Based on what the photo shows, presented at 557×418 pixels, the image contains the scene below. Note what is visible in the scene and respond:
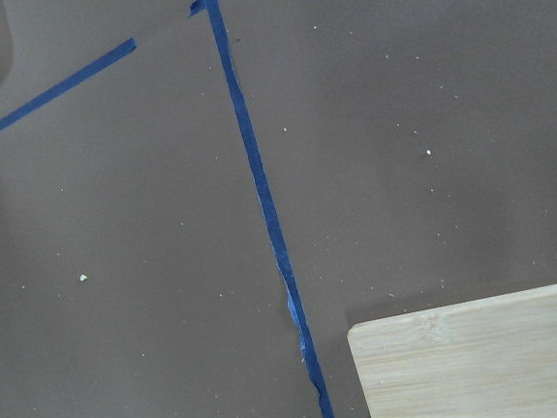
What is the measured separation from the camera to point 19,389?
1.409 ft

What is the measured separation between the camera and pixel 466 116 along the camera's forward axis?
248 mm

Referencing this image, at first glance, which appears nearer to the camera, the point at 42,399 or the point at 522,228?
the point at 522,228

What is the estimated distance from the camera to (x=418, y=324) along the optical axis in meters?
0.249

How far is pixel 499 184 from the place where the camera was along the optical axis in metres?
0.243

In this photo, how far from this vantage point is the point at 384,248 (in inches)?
10.70

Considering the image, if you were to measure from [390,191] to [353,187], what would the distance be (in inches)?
0.92

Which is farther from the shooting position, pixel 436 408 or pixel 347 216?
pixel 347 216

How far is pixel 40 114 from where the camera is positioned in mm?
394

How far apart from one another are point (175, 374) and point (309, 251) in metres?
0.152

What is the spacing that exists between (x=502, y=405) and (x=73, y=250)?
0.338 meters

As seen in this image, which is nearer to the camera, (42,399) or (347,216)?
(347,216)

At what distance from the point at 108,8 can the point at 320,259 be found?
25.7cm

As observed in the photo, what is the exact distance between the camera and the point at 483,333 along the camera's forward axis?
23.5 centimetres

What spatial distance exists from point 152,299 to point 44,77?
21.7 centimetres

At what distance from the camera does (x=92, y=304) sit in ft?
1.249

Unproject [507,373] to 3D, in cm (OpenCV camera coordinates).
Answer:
(11.8, 8.5, 23.1)

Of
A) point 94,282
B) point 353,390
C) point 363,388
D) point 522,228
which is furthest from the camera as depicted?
point 94,282

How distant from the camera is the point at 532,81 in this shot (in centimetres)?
23.3

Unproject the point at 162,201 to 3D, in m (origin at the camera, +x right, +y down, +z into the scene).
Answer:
(-0.089, -0.006, 0.342)

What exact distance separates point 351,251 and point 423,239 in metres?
0.045

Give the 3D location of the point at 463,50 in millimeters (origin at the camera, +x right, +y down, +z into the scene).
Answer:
(101, -87, 246)

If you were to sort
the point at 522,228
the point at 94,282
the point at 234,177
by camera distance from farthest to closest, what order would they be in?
the point at 94,282
the point at 234,177
the point at 522,228
